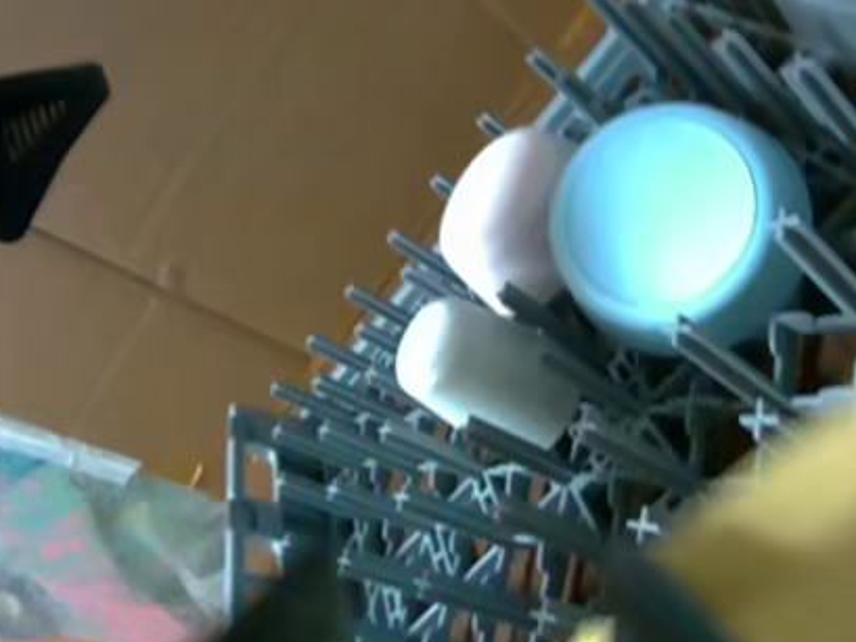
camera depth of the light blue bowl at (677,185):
285 millimetres
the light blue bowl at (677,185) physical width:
99 millimetres
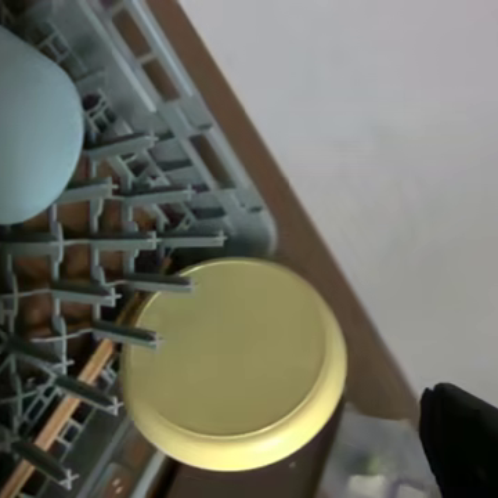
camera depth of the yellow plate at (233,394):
325 millimetres
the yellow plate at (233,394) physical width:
172 millimetres
